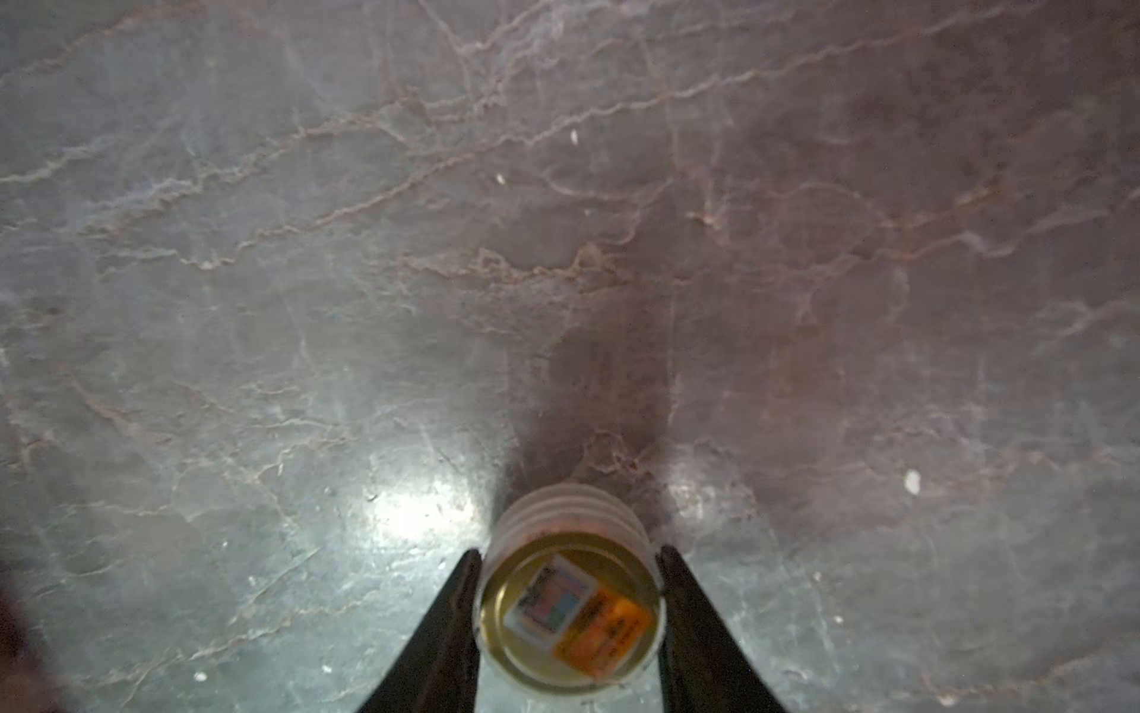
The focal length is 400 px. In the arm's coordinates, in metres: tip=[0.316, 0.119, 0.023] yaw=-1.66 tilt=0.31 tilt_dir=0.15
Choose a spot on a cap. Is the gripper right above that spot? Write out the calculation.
Cap: at (572, 614)
Going straight down, the gripper lands at: (559, 575)
Gap right in the picture ≈ 0.004 m
Gap up in the picture ≈ 0.004 m
Picture right, in the arm's axes = (cos(yaw), sin(yaw)) = (cos(-1.66), sin(-1.66)) = (-0.089, -0.996)
Picture up, in the arm's axes = (-sin(yaw), cos(yaw)) = (0.996, -0.089)
Move = gap right · picture right + gap up · picture up = 0.004 · (-0.089, -0.996) + 0.004 · (0.996, -0.089) = (0.004, -0.004) m
Target = tip + move = (0.316, 0.119) + (0.004, -0.004) = (0.320, 0.115) m
Length of the move = √(0.004² + (-0.004)²) = 0.006 m
Lined up (within 0.02 m)? 0.006 < 0.02, so yes
